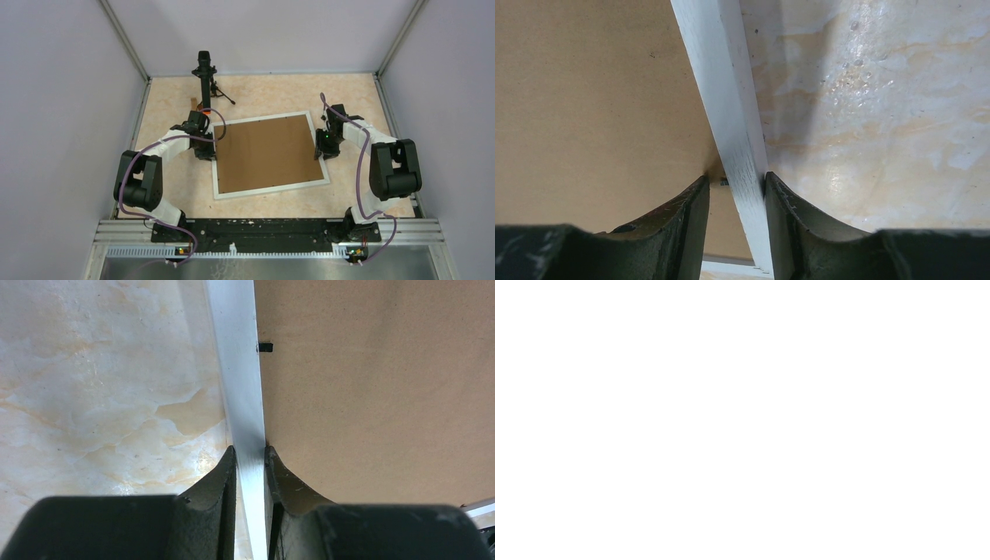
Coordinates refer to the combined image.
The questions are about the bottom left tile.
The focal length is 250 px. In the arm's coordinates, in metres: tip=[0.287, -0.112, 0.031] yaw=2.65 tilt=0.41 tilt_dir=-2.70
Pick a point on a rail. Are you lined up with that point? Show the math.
Rail: at (239, 367)
Going straight down, the gripper lands at: (249, 447)
Offset right in the picture ≈ -0.003 m
Offset up in the picture ≈ 0.048 m
Picture right, in the arm's axes = (cos(yaw), sin(yaw)) = (cos(2.65), sin(2.65)) = (-0.882, 0.472)
Picture up, in the arm's axes = (-sin(yaw), cos(yaw)) = (-0.472, -0.882)
Move = offset right * picture right + offset up * picture up = -0.003 * (-0.882, 0.472) + 0.048 * (-0.472, -0.882) = (-0.020, -0.044) m
Target = tip + move = (0.287, -0.112) + (-0.020, -0.044) = (0.267, -0.156) m
Distance to move = sqrt((-0.020)^2 + (-0.044)^2) = 0.048 m
Lined up (within 0.02 m)? 0.048 >= 0.02, so no
